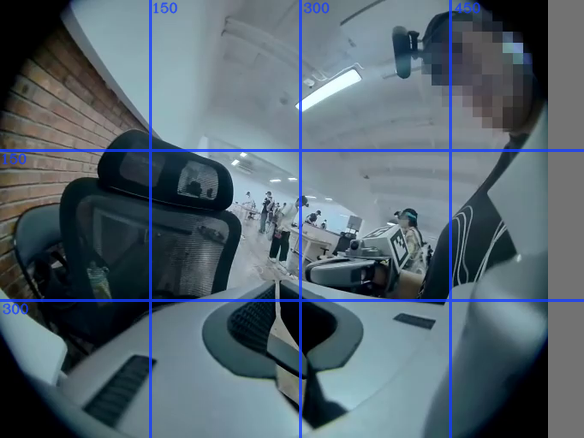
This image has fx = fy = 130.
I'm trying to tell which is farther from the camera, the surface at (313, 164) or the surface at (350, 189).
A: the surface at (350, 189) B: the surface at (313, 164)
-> A
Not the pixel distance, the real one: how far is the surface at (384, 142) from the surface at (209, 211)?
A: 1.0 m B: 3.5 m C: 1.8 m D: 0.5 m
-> B
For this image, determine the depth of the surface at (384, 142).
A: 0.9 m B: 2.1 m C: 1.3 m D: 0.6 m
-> B
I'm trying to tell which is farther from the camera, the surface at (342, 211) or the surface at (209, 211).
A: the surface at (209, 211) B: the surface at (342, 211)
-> B
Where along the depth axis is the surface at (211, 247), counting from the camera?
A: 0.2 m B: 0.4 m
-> B
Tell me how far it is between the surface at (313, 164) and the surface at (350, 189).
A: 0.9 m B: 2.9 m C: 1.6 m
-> C
